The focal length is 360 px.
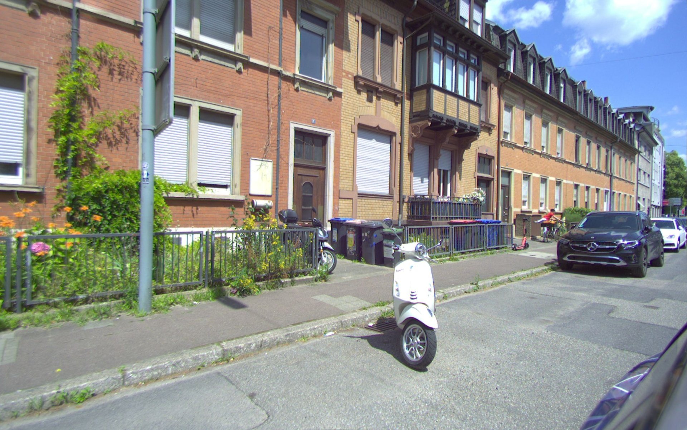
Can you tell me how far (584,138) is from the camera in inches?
981

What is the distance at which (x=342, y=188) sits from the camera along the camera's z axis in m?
10.9

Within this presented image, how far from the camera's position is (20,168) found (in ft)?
20.5

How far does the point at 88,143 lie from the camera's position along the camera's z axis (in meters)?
6.69

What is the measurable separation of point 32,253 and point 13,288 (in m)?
0.63

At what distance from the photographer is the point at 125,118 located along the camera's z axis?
709 cm

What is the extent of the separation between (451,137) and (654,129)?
46.6 metres

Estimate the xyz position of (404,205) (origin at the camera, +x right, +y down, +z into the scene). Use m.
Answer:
(2.37, -0.17, 12.80)

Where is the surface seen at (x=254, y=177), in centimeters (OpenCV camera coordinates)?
(-211, -81, 890)

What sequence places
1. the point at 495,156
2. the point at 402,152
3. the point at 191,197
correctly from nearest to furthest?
the point at 191,197, the point at 402,152, the point at 495,156

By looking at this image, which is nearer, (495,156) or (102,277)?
(102,277)

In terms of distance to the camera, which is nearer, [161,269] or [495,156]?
[161,269]

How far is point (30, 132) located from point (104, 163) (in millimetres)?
1168

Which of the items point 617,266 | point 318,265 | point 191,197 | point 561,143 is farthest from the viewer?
point 561,143

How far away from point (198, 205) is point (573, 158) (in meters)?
24.6

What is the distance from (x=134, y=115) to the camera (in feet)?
23.6

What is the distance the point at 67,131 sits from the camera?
21.5ft

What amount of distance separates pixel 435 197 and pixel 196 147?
9237 mm

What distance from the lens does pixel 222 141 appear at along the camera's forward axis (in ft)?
27.8

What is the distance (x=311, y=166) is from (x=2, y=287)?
23.5 feet

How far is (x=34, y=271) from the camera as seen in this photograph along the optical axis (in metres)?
4.39

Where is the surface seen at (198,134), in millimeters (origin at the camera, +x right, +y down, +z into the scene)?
(-3209, -1681, 8127)

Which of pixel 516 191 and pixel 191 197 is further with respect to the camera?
pixel 516 191
